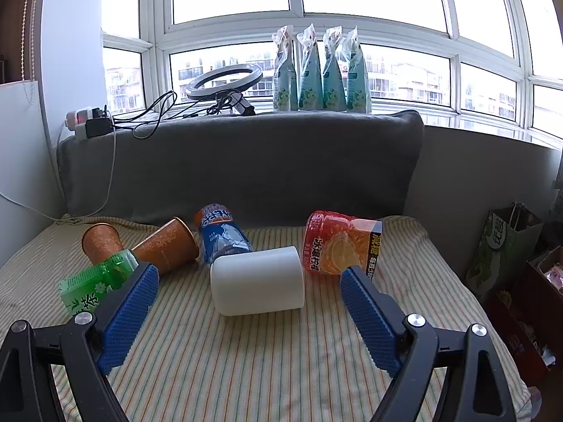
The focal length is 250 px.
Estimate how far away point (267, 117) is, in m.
0.445
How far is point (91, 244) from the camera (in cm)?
33.5
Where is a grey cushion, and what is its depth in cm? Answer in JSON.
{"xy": [274, 167], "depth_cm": 46.8}
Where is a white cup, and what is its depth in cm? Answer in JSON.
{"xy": [265, 280], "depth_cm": 25.2}
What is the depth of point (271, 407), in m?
0.165
